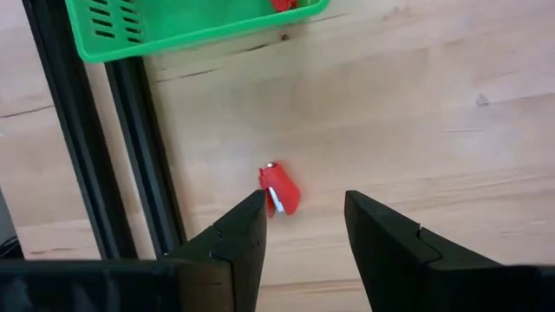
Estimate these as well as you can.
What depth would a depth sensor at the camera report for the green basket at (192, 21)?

About 0.209 m.

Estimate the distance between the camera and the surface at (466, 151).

About 0.194 m.

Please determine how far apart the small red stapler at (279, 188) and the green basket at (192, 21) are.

About 0.141 m.

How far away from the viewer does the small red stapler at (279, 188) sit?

About 0.208 m.

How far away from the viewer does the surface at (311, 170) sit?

About 0.216 m.

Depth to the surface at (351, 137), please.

About 0.206 m.

